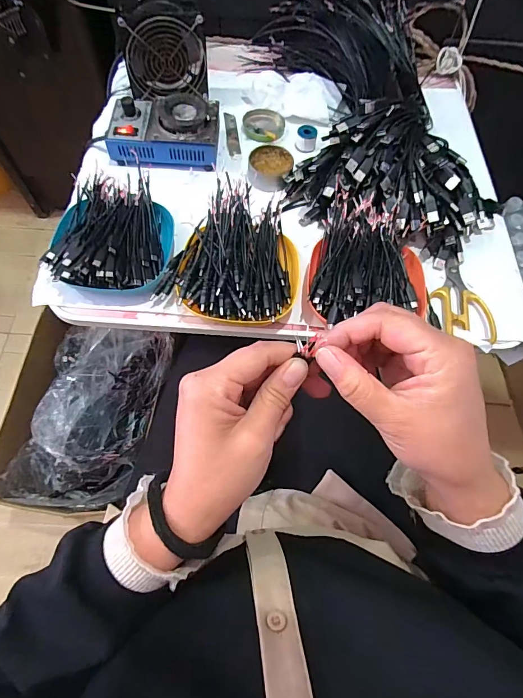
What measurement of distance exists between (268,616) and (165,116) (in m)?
0.57

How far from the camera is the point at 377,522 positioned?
399mm

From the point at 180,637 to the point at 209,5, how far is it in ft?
2.84

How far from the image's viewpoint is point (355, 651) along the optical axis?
0.21 metres

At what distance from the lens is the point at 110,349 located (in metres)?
0.64

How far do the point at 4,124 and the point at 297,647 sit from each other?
1.11 m

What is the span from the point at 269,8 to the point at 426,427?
761mm

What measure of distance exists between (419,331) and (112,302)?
0.36 meters

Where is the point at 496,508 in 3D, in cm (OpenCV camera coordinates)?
(14.0, 9.5, 22.9)

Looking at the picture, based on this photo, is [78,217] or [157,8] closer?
[78,217]

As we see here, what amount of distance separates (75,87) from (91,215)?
510mm

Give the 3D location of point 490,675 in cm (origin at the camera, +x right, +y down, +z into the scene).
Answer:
(11.8, 16.9, 19.8)

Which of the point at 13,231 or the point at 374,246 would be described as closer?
the point at 374,246

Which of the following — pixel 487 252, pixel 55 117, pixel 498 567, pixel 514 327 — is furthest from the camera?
pixel 55 117

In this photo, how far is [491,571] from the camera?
25.0cm

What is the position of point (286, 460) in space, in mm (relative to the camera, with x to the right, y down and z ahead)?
(33, 145, 498)

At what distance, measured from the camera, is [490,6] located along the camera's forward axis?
2.316ft

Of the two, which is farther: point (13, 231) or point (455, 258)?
point (13, 231)

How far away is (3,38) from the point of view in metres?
0.65

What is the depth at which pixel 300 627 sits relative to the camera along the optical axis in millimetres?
224

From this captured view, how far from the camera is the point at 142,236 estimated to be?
1.508 ft

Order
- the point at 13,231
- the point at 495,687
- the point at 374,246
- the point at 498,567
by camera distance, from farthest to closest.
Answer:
the point at 13,231 > the point at 374,246 > the point at 498,567 > the point at 495,687

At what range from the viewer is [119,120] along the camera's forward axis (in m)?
0.53
